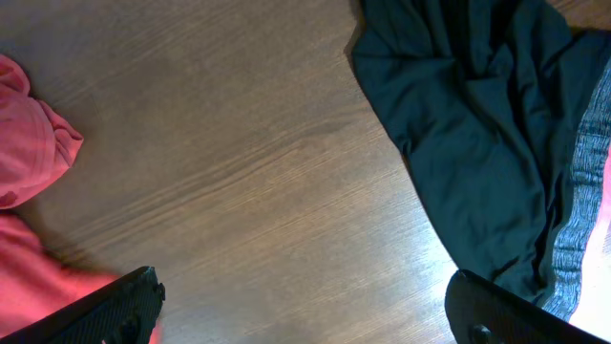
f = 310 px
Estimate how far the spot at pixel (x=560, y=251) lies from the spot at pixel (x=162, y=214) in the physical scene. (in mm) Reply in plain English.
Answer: The distance separating the spot at pixel (x=162, y=214) and the spot at pixel (x=560, y=251) is roughly 462 mm.
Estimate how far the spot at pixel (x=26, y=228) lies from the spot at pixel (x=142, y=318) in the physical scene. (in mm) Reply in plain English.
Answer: The distance separating the spot at pixel (x=142, y=318) and the spot at pixel (x=26, y=228) is roughly 417 mm.
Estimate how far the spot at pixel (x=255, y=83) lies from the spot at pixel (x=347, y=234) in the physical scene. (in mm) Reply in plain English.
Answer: The distance separating the spot at pixel (x=347, y=234) and the spot at pixel (x=255, y=83) is roughly 207 mm.
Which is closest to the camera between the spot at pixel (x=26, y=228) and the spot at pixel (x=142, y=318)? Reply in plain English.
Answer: Out of the spot at pixel (x=26, y=228) and the spot at pixel (x=142, y=318), closest to the camera is the spot at pixel (x=142, y=318).
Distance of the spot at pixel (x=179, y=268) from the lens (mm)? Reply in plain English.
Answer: The spot at pixel (x=179, y=268) sits 380 mm from the camera.
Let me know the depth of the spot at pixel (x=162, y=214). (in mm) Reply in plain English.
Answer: Relative to the camera, the spot at pixel (x=162, y=214) sits at a depth of 375 mm.
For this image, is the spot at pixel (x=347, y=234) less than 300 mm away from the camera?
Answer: no
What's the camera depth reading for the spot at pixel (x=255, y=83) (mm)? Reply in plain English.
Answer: The depth at the spot at pixel (x=255, y=83) is 357 mm.
